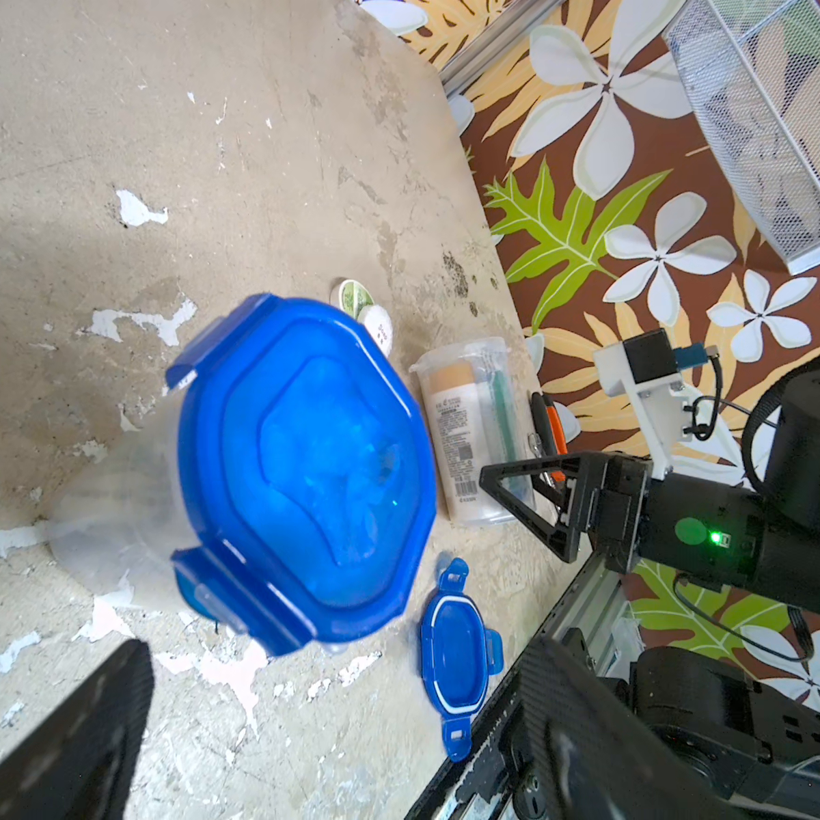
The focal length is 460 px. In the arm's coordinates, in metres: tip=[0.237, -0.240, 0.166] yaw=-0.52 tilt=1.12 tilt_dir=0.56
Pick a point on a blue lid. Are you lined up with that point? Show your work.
Blue lid: pixel (305, 445)
Going straight down, the gripper lands at: (320, 664)
Error right in the picture ≈ -0.007 m
Error up in the picture ≈ 0.045 m
Picture right, in the arm's axes = (cos(yaw), sin(yaw)) = (cos(-0.52), sin(-0.52)) = (0.868, -0.497)
Picture up, in the arm's axes = (-sin(yaw), cos(yaw)) = (0.497, 0.868)
Move = error right · picture right + error up · picture up = -0.007 · (0.868, -0.497) + 0.045 · (0.497, 0.868) = (0.016, 0.043) m
Target = tip + move = (0.237, -0.240) + (0.016, 0.043) = (0.253, -0.197) m
Length of the move = √(0.016² + 0.043²) = 0.046 m
Lined up (within 0.02 m)? 0.046 ≥ 0.02, so no
